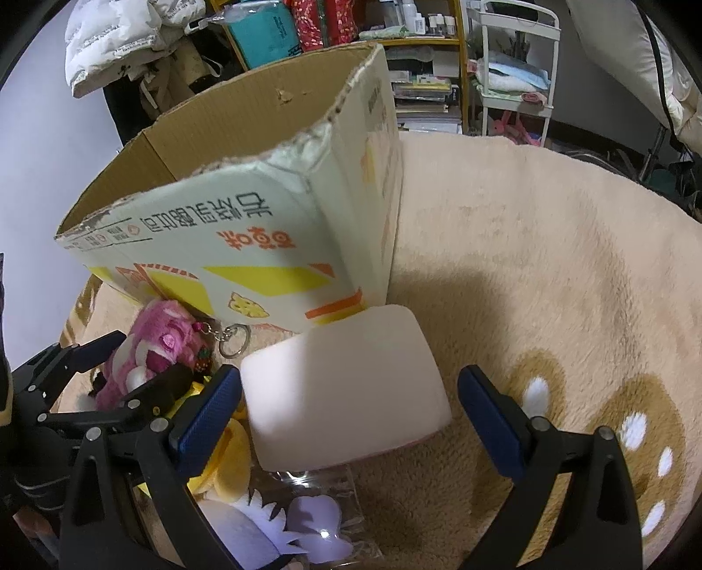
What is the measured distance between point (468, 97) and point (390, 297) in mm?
819

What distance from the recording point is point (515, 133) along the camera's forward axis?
27.37 inches

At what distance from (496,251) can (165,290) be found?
206 mm

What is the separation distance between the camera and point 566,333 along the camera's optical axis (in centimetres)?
11.8

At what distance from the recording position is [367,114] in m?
0.082

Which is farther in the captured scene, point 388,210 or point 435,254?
point 435,254

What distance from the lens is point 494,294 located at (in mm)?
140

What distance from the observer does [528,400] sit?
0.109 m

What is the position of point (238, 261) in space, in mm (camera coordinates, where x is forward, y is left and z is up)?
(89, 39, 10)

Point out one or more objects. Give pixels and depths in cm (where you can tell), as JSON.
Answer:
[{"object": "white cart", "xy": [518, 66]}, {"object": "pale pink soft block", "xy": [347, 386], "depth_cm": 8.9}, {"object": "box", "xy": [246, 211], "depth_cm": 6.4}, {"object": "keyring", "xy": [233, 342]}, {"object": "bear", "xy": [149, 347], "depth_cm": 12.2}, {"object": "shelf", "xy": [417, 42]}]

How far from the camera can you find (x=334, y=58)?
0.125 meters

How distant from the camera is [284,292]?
105 millimetres

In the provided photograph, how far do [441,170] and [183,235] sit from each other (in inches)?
7.69

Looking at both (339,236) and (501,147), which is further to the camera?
(501,147)

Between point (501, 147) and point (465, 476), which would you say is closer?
point (465, 476)

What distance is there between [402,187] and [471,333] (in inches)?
4.82

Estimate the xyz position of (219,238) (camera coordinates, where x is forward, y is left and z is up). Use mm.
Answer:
(78, 41, 17)

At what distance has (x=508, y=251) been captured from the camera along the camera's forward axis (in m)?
0.150
